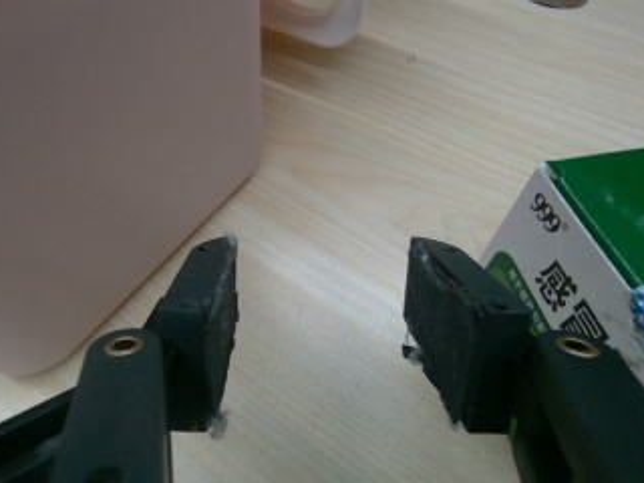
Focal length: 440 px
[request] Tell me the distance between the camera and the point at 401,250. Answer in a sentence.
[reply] The scene depth at the point at 401,250 is 191 mm.
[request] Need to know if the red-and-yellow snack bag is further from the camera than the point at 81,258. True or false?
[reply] This image doesn't seem to have a red-and-yellow snack bag in it.
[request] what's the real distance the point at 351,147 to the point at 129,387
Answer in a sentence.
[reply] Measured in 3D, the distance from the point at 351,147 to the point at 129,387 is 188 mm.
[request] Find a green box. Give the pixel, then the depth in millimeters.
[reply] 622,262, 99 mm
